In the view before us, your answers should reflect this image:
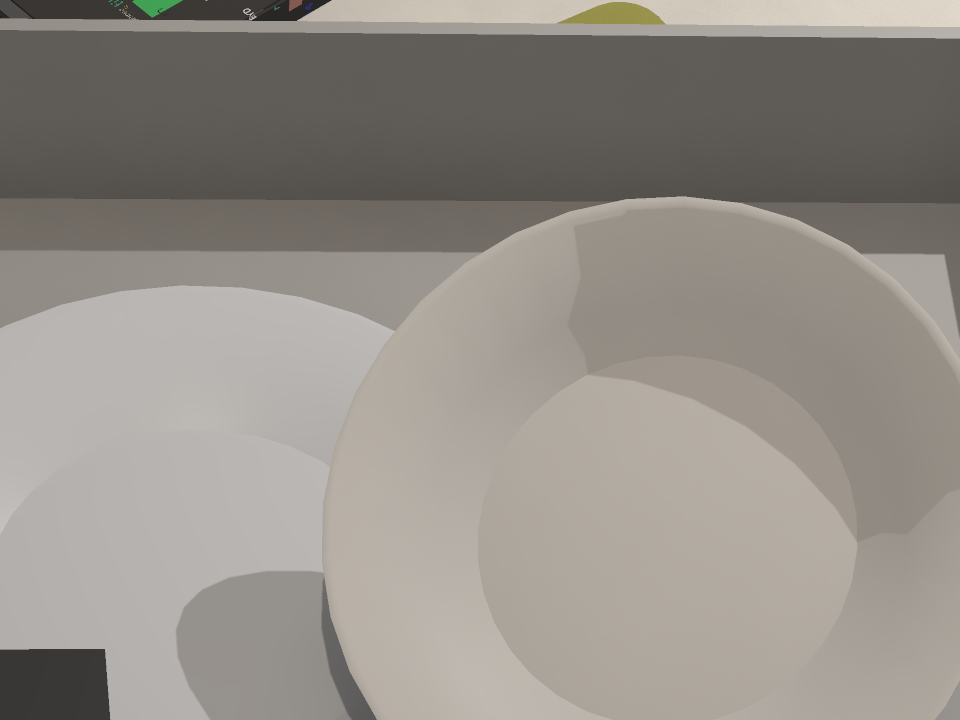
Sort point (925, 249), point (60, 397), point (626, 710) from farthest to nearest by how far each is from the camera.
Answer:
point (925, 249) > point (60, 397) > point (626, 710)

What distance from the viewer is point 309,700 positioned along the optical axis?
1.044 meters

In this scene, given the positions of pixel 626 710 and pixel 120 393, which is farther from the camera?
pixel 120 393

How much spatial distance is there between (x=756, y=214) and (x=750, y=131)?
0.440 ft

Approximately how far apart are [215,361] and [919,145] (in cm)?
23.5

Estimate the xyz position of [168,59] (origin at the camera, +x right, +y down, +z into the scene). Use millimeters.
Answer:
(-94, -91, 1132)

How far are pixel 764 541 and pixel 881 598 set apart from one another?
37 mm

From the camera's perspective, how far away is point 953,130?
3.844 ft

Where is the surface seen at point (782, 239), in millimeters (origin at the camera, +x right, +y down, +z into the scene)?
(84, -33, 1036)

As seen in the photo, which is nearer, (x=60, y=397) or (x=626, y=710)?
(x=626, y=710)

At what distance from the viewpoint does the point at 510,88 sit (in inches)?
45.21

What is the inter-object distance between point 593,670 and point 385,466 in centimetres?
8.1

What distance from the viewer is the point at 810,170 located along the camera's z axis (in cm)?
118.2

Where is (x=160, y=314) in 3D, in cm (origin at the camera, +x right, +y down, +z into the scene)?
(-9.6, -1.4, 112.2)

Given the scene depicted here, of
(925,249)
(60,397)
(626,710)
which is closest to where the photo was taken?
(626,710)

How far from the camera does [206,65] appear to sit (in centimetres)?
113.4

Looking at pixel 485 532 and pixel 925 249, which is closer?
pixel 485 532

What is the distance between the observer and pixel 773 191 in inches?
46.77

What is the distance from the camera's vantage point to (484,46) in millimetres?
1135

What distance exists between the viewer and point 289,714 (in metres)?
1.040

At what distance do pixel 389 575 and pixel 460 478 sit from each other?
0.036 m

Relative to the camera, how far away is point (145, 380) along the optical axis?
1.112m

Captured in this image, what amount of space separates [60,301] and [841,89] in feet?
0.818
